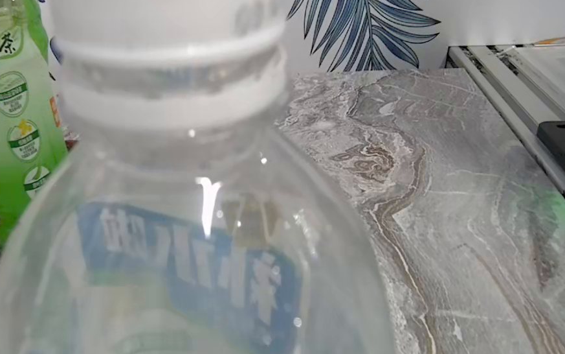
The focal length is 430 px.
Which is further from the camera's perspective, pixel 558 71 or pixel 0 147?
pixel 558 71

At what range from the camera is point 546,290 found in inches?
11.08

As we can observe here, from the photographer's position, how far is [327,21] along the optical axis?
0.585 m

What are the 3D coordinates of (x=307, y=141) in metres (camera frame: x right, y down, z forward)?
(0.019, -0.032, 0.415)

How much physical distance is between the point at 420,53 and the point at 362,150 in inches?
10.33

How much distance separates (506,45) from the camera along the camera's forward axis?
588mm

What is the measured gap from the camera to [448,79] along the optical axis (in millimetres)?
517

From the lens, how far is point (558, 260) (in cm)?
30.0

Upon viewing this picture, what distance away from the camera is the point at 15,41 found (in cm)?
20.6

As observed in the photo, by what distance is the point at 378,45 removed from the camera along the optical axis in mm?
599

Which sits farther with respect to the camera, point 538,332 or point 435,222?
point 435,222

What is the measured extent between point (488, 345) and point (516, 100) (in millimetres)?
289

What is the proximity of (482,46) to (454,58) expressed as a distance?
0.040 m

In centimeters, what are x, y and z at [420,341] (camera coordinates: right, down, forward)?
(6.7, 7.8, 25.1)

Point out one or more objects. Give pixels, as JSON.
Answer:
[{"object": "clear bottle", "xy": [192, 307]}]

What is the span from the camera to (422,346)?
0.248 m

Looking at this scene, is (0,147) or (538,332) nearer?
(0,147)

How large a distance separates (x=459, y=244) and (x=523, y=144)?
0.150 m
